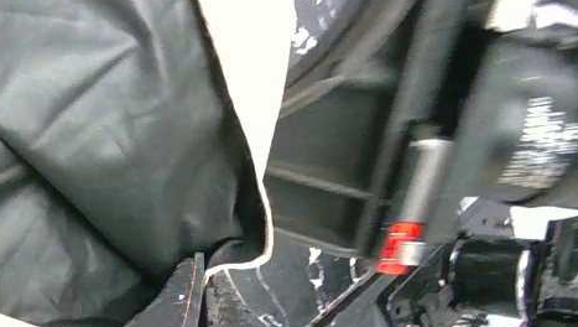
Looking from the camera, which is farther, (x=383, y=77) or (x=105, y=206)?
(x=383, y=77)

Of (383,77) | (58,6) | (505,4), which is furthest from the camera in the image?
(383,77)

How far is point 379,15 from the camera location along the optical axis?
0.560 feet

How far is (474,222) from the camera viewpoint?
0.476 m

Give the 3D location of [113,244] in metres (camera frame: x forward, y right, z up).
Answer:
(0.138, -0.047, -0.022)

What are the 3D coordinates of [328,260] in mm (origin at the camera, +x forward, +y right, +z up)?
(354, 25, -64)

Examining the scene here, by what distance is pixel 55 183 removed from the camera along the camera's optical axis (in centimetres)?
12.5

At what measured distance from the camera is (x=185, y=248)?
14.1 cm

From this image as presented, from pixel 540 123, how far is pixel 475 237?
0.290 meters

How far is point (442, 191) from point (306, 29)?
19.9 cm

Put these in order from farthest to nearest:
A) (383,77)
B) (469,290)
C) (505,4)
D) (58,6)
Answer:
(469,290) → (383,77) → (505,4) → (58,6)

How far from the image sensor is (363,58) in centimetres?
17.2

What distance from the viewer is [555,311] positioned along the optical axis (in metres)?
0.363

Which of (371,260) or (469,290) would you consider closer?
(371,260)

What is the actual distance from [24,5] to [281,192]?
10.8cm

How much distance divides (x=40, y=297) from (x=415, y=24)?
0.132 meters

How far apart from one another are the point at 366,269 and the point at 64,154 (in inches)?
11.58

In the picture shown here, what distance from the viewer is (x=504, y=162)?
181 millimetres

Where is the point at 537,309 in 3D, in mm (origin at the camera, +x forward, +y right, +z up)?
(383, 168, -100)

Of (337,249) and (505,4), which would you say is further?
(337,249)

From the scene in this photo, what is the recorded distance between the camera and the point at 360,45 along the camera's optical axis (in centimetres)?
17.2

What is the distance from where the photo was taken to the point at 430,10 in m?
0.164

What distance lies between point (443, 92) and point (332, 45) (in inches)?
1.61
